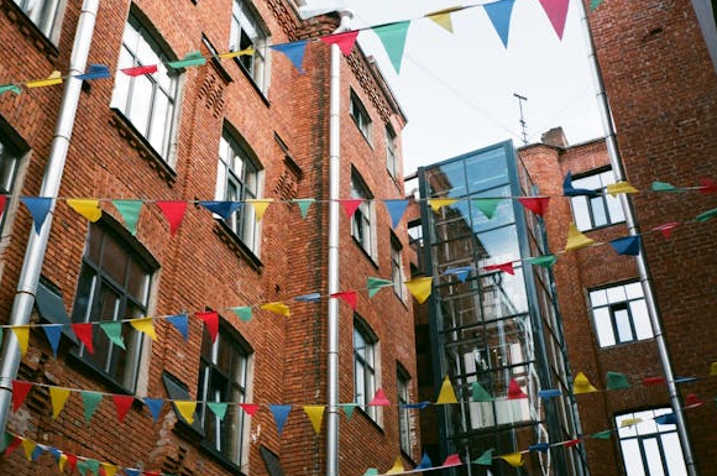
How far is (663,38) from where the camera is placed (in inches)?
509

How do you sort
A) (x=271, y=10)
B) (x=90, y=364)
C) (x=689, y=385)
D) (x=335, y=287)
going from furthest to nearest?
(x=271, y=10) > (x=335, y=287) > (x=689, y=385) > (x=90, y=364)

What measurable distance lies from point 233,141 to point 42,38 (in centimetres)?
470

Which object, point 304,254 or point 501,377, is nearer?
point 304,254

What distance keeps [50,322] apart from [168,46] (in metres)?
5.21

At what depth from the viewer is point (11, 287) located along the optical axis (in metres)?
7.80

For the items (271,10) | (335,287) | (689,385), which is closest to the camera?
(689,385)

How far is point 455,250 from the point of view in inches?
802

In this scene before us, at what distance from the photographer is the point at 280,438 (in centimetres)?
1237

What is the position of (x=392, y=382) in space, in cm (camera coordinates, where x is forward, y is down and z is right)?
(1605, 275, 64)

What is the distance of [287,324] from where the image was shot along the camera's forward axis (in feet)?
44.4

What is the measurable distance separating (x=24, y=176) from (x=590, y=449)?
660 inches

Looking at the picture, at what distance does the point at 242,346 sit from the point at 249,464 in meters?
1.70

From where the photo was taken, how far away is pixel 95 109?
9.78 metres

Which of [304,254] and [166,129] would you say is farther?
[304,254]

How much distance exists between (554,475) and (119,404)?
38.1ft

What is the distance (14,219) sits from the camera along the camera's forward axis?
811cm

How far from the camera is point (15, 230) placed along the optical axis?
8.06 m

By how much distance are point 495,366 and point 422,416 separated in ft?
20.2

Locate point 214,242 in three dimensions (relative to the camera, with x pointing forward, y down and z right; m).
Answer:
(11.78, 0.07, -2.03)

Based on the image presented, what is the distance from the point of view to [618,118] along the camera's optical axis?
497 inches

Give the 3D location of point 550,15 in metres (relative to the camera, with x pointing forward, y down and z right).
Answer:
(5.26, -1.38, 1.19)

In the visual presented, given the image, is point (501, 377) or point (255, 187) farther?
point (501, 377)
